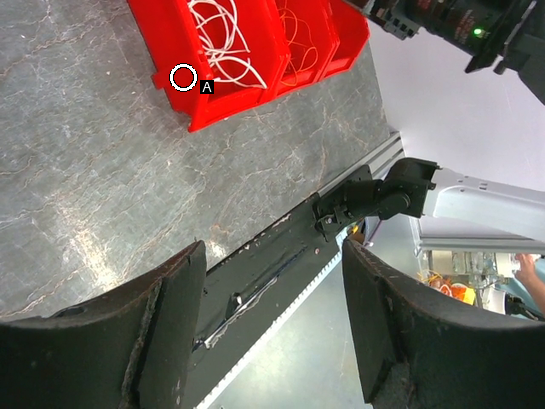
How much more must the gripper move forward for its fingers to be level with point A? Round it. around 20 cm
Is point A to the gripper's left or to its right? left
